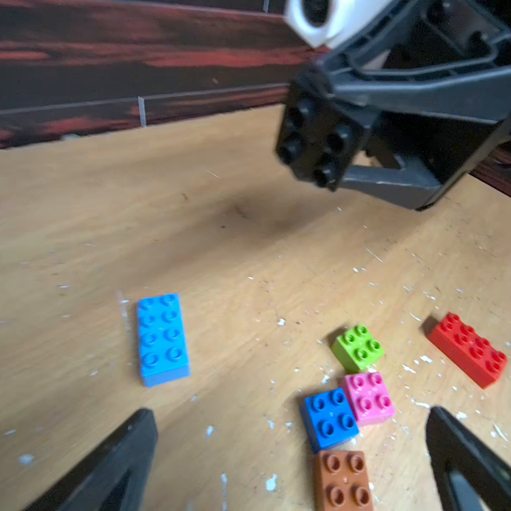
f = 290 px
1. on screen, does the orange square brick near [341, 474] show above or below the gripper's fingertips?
Below.
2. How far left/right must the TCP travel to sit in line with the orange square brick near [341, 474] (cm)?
Right by 4 centimetres.
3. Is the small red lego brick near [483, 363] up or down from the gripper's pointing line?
Down.
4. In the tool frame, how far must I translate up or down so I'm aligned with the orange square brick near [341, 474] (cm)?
Down by 11 centimetres.
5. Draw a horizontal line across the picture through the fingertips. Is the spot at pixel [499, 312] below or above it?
Above.
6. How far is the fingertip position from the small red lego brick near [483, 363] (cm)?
25 centimetres.
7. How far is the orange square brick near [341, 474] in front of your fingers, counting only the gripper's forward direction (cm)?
4 centimetres.
